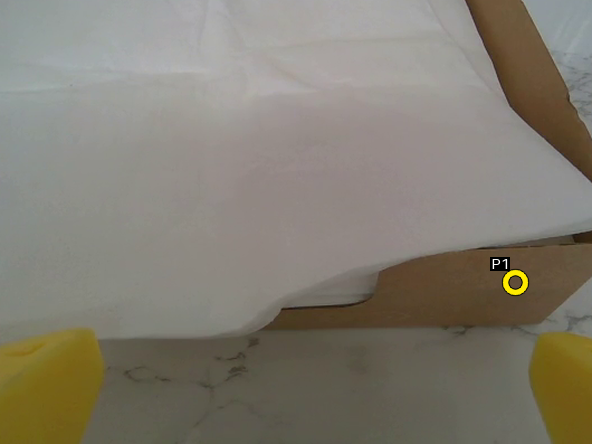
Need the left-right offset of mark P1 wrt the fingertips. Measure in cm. Best guess: 5.6 cm to the right.
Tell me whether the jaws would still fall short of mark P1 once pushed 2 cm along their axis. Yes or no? yes
